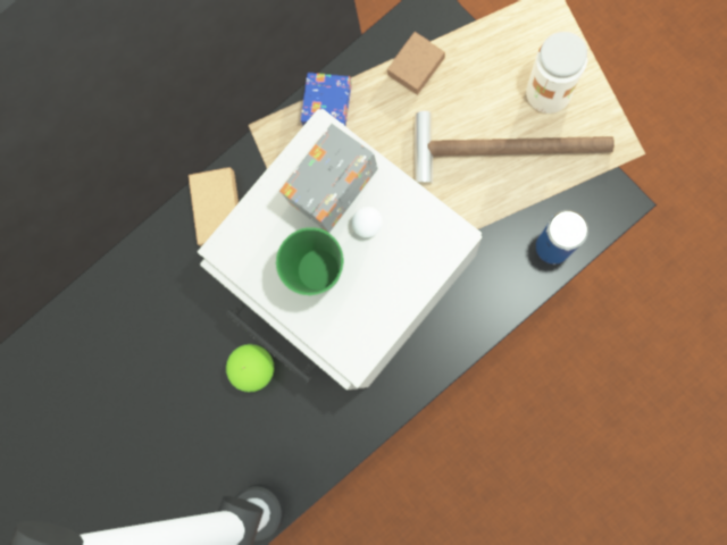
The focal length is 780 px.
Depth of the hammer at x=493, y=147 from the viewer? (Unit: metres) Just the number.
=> 1.181
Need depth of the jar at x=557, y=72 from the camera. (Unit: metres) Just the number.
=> 1.060
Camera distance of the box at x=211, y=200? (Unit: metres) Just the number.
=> 1.210
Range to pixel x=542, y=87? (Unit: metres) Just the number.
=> 1.119
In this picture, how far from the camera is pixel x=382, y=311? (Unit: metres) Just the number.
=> 1.031
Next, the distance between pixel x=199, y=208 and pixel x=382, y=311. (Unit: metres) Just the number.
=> 0.363
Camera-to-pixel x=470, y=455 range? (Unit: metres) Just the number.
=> 2.028
